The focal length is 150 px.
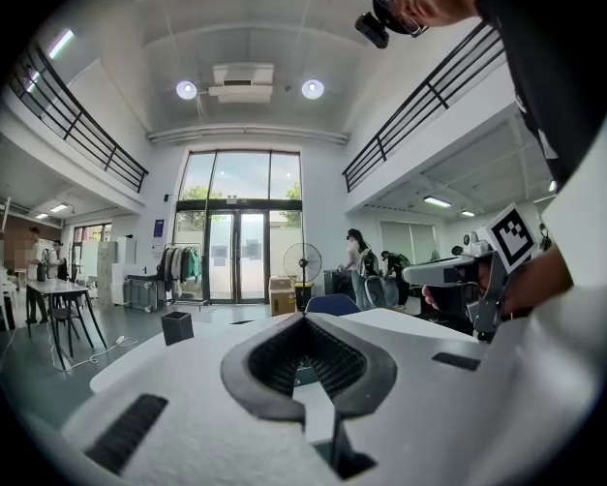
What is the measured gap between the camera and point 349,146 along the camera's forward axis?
399.8cm

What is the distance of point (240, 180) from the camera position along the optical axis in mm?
3896

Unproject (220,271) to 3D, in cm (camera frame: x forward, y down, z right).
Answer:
(349.9, 75.5, -218.0)

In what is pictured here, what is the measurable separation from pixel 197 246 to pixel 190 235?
0.404 metres

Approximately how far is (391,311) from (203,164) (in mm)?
5458

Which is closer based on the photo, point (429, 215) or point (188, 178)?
point (188, 178)

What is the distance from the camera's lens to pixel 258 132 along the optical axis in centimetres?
363.1

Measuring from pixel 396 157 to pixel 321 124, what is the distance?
325.3 cm

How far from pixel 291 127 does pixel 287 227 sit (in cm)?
306.3

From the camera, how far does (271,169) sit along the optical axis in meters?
4.155

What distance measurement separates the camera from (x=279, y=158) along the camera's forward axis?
428.2 cm

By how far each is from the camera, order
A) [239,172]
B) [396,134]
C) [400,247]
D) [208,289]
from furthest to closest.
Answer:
[400,247], [239,172], [208,289], [396,134]

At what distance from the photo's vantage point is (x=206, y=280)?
336.0 centimetres

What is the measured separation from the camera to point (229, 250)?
142.58 inches

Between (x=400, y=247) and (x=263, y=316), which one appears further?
(x=400, y=247)

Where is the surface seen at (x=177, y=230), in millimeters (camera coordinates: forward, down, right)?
(3284, -325, -3460)

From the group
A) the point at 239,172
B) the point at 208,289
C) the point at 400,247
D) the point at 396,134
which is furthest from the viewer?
the point at 400,247

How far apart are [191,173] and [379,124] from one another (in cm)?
531.7

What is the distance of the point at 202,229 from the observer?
136.72 inches

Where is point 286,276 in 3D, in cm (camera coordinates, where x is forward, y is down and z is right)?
(383.3, 89.5, -46.5)

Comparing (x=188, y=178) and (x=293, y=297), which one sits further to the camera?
(x=188, y=178)

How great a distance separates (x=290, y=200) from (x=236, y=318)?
10.738ft

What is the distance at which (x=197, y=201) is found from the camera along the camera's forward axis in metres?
3.455
